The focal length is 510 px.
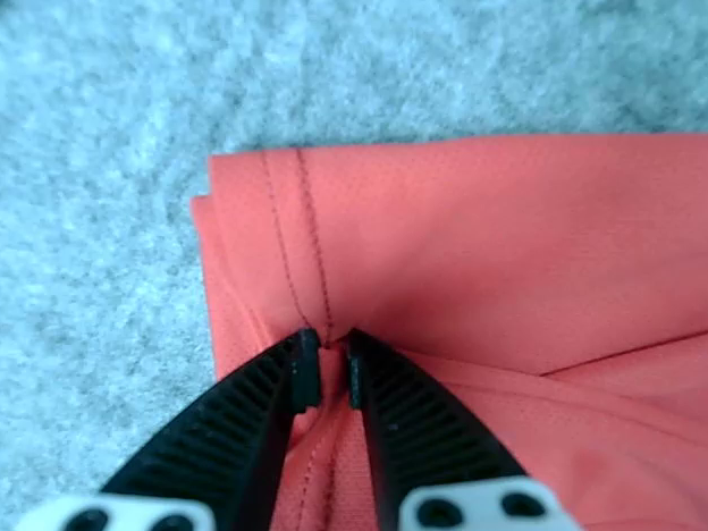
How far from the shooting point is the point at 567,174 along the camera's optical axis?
0.105 m

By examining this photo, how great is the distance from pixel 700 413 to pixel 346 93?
0.366ft

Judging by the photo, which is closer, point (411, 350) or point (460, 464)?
point (460, 464)

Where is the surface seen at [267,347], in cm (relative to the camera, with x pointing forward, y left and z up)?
(11.5, 1.9, -1.8)

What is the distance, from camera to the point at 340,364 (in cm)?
12.2

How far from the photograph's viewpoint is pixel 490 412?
124 millimetres

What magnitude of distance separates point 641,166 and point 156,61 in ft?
0.319

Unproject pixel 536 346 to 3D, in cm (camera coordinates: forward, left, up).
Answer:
(12.1, -4.2, -1.9)

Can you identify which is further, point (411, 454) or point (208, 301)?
point (208, 301)

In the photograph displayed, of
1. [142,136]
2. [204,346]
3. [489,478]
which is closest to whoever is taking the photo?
[489,478]

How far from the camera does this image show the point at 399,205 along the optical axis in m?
0.106

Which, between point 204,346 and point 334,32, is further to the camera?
point 204,346

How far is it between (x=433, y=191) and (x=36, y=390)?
0.108 m

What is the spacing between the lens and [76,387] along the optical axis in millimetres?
127

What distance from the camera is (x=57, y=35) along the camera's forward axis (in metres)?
0.095

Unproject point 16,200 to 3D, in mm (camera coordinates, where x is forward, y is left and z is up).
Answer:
(107, 71, 14)

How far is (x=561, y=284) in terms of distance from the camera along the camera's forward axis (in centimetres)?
11.5

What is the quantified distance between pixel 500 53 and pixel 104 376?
0.378 feet

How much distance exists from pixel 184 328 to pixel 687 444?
12.5cm

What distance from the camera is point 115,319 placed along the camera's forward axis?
0.392 feet

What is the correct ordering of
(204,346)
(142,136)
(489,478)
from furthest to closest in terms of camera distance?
(204,346), (142,136), (489,478)

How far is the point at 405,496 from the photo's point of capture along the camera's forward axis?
80mm

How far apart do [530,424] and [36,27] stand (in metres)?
0.134
